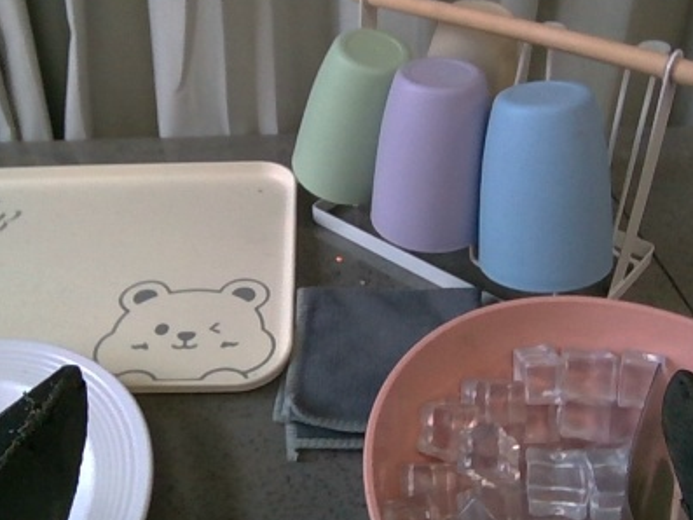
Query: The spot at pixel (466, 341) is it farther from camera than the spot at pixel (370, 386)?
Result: Nope.
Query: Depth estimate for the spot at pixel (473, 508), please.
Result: Around 11.1 inches.
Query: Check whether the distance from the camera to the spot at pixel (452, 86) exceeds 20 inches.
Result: Nope.
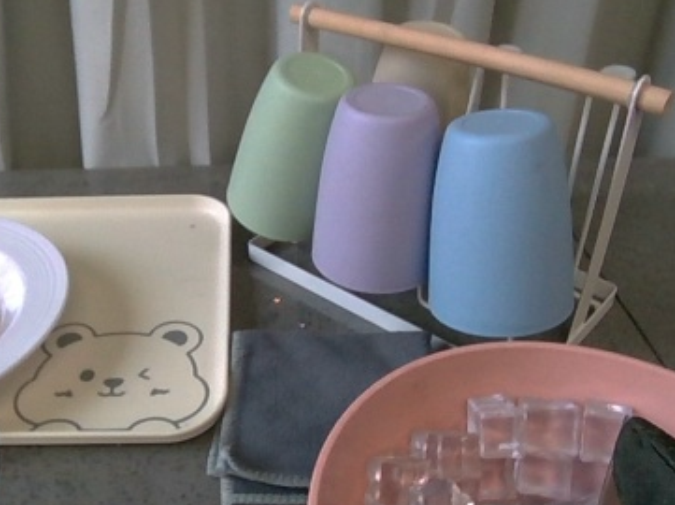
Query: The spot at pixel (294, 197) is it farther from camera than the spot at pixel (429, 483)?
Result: Yep.
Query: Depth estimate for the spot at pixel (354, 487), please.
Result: Around 11.7 inches.
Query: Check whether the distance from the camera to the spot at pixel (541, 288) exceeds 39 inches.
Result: Nope.
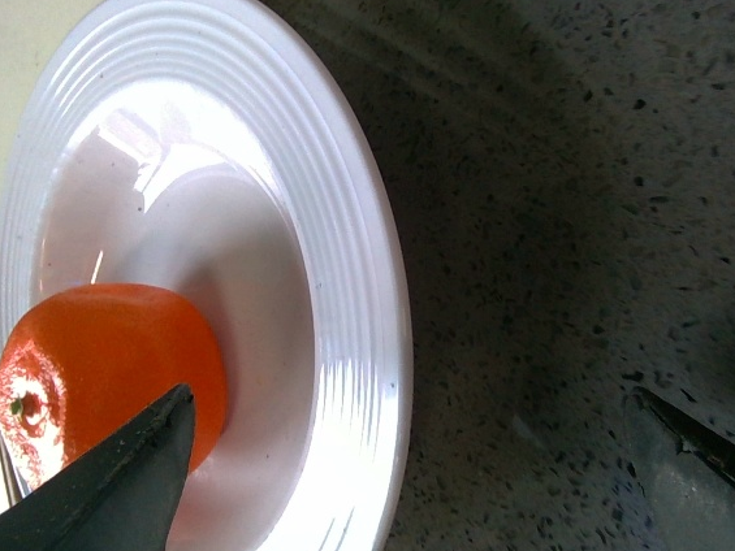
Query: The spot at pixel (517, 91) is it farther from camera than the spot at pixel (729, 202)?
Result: Yep.
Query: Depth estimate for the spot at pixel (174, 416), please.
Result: Around 3.5 inches.
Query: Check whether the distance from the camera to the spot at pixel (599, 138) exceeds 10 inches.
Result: Nope.
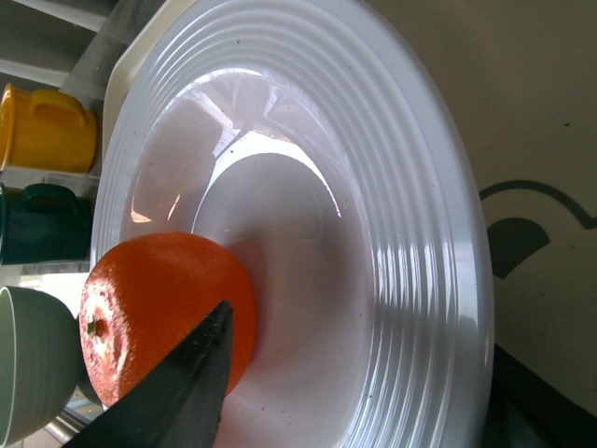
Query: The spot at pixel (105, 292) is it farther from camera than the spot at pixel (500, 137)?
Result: Yep.
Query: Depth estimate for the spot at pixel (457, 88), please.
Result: Around 4.3 inches.
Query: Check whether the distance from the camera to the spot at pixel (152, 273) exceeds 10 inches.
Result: Nope.
